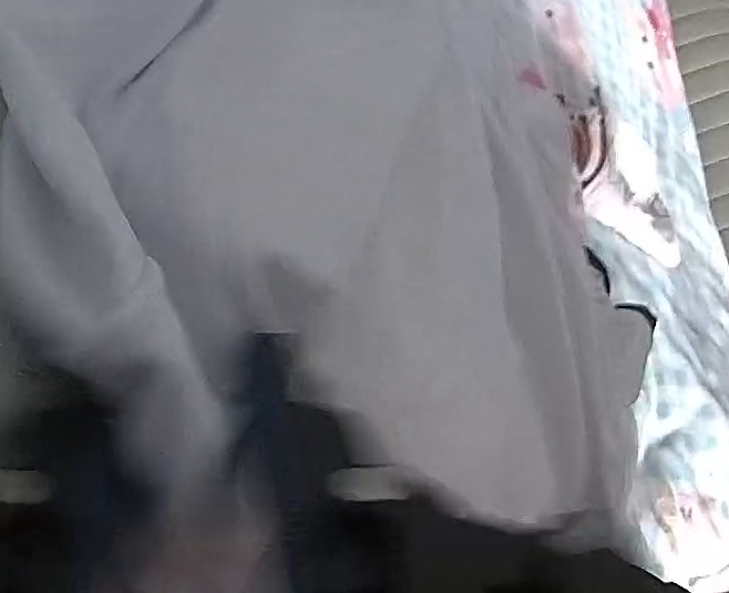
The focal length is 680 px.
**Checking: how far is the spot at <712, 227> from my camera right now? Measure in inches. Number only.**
33.6

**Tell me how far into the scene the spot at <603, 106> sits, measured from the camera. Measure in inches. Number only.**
23.3

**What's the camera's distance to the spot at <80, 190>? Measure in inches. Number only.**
4.2

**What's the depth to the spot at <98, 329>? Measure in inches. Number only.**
4.0

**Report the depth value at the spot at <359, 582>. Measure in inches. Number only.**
3.0

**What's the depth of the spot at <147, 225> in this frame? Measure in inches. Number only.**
4.7

